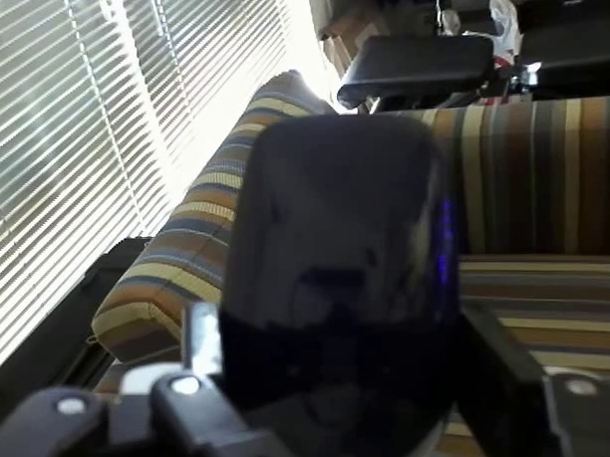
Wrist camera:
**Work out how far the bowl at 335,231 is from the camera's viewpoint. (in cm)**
14.7 cm.

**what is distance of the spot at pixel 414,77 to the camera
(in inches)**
79.8 in.

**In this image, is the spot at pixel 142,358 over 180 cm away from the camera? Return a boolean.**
False

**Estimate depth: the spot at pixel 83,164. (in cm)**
138.7 cm.

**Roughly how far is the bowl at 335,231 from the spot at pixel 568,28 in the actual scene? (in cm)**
212.7 cm.

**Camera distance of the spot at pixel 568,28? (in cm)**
209.1 cm.

